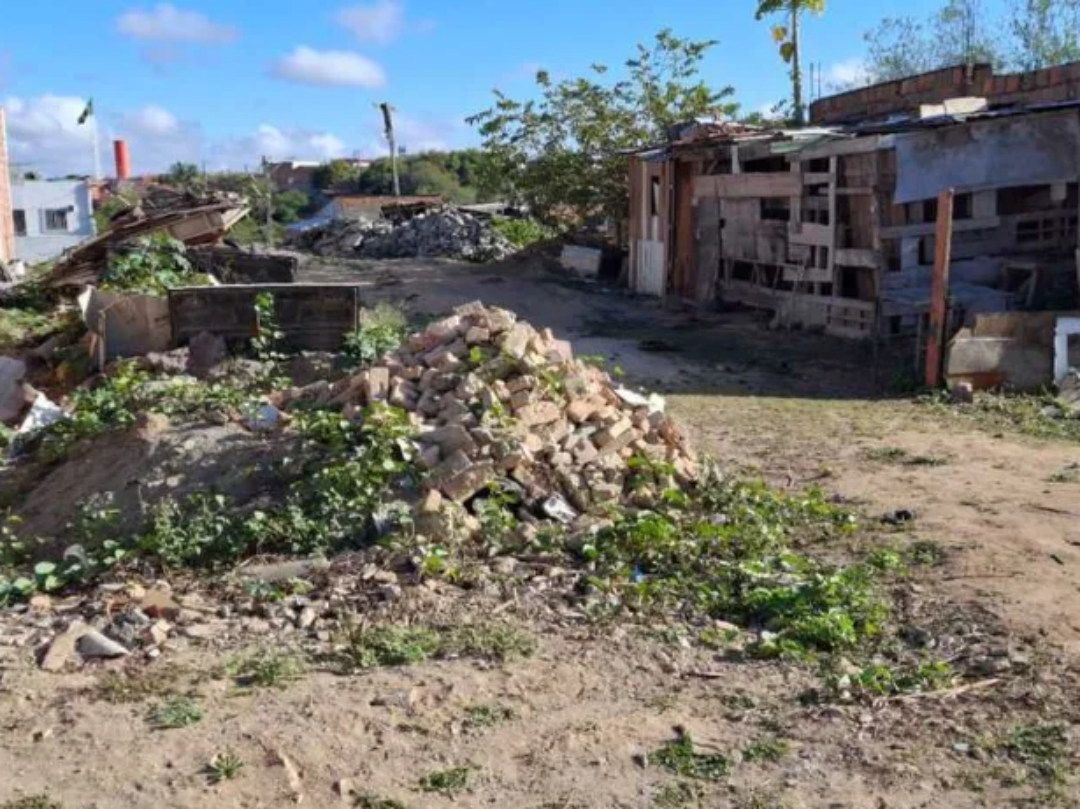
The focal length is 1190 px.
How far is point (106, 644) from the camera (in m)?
4.430
